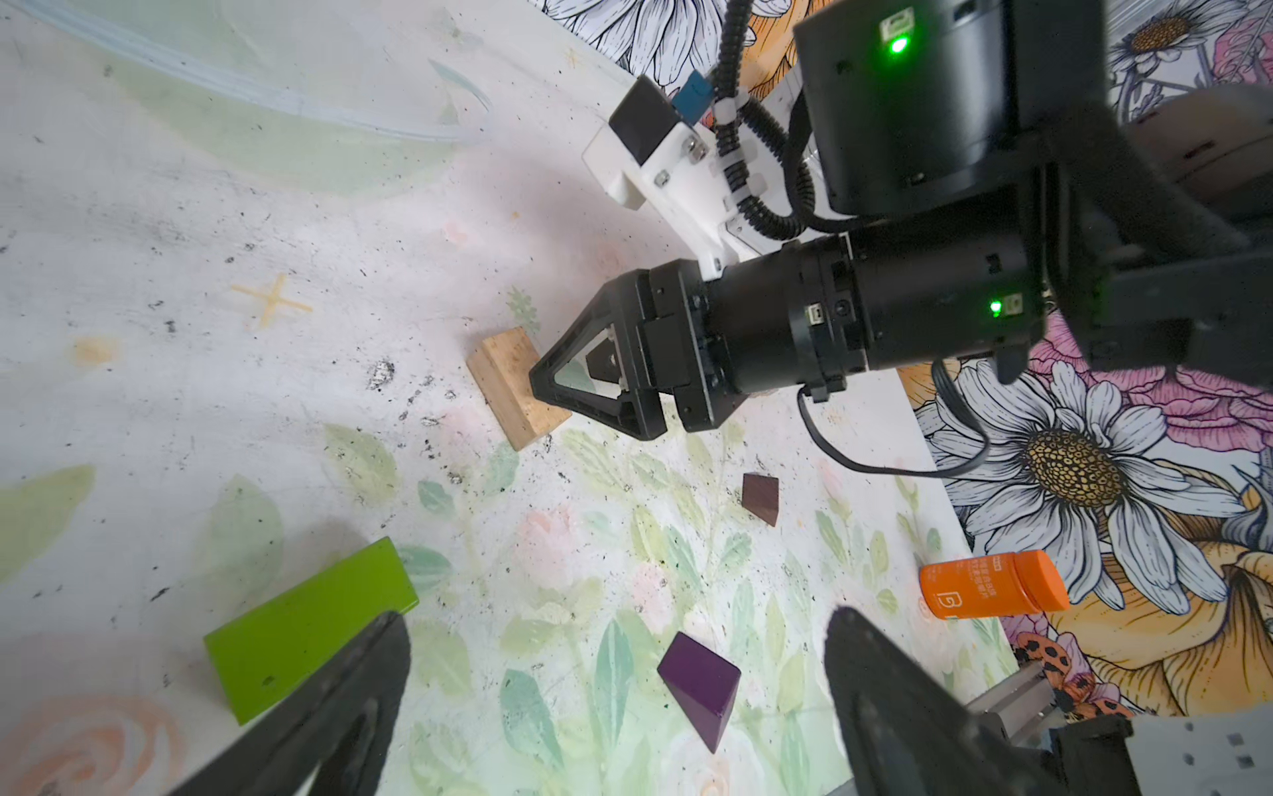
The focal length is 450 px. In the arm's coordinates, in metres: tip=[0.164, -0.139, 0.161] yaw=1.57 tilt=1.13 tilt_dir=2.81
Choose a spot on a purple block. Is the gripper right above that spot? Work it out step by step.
Purple block: pixel (700, 678)
Spot straight below the gripper: (417, 665)
Offset right in the image ≈ 0.155 m
Offset up in the image ≈ -0.005 m
Image right, in the arm's axes = (cos(yaw), sin(yaw)) = (cos(1.57), sin(1.57)) = (0.001, 1.000)
Image up, in the arm's axes = (-sin(yaw), cos(yaw)) = (-1.000, 0.001)
Move = offset right · image right + offset up · image up = 0.155 · (0.001, 1.000) + (-0.005) · (-1.000, 0.001) = (0.005, 0.155) m
New position = tip + move = (0.164, -0.139) + (0.005, 0.155) = (0.169, 0.016) m
Length of the move = √(0.005² + 0.155²) = 0.155 m
Lined up (within 0.02 m)? 0.155 ≥ 0.02, so no
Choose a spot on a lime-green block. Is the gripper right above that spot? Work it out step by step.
Lime-green block: pixel (272, 648)
Spot straight below the gripper: (417, 665)
Offset right in the image ≈ -0.056 m
Offset up in the image ≈ 0.003 m
Image right, in the arm's axes = (cos(yaw), sin(yaw)) = (cos(1.57), sin(1.57)) = (0.001, 1.000)
Image up, in the arm's axes = (-sin(yaw), cos(yaw)) = (-1.000, 0.001)
Move = offset right · image right + offset up · image up = -0.056 · (0.001, 1.000) + 0.003 · (-1.000, 0.001) = (-0.003, -0.056) m
New position = tip + move = (0.164, -0.139) + (-0.003, -0.056) = (0.161, -0.195) m
Length of the move = √((-0.003)² + (-0.056)²) = 0.056 m
Lined up (within 0.02 m)? 0.056 ≥ 0.02, so no
